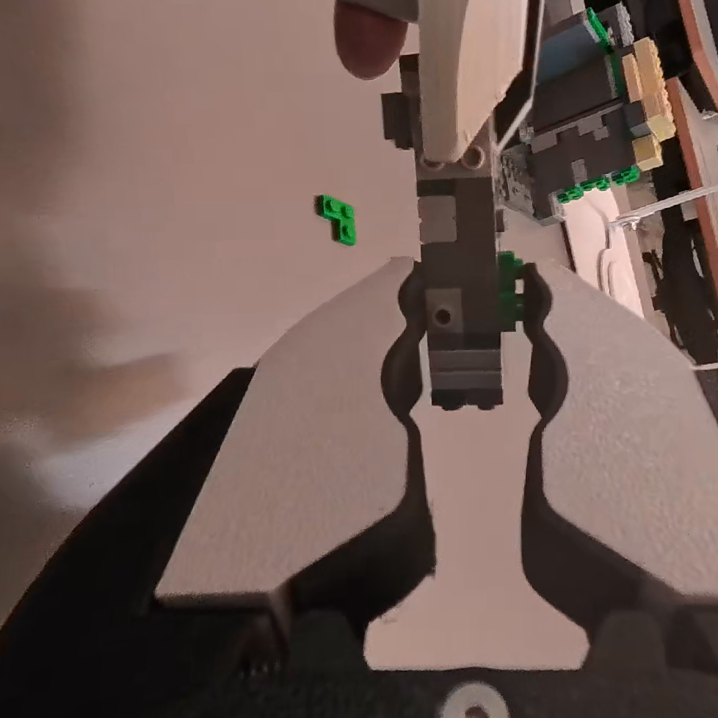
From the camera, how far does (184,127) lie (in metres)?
0.185

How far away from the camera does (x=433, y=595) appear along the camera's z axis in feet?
0.766

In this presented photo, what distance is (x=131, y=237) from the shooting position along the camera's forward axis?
0.168m

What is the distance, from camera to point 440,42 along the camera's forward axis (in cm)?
8.9

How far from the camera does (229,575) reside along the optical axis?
0.071m

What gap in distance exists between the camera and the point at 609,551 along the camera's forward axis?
0.212 feet

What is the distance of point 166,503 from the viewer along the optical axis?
0.081m

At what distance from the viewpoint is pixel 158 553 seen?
0.075 metres

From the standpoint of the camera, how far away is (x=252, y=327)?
192mm
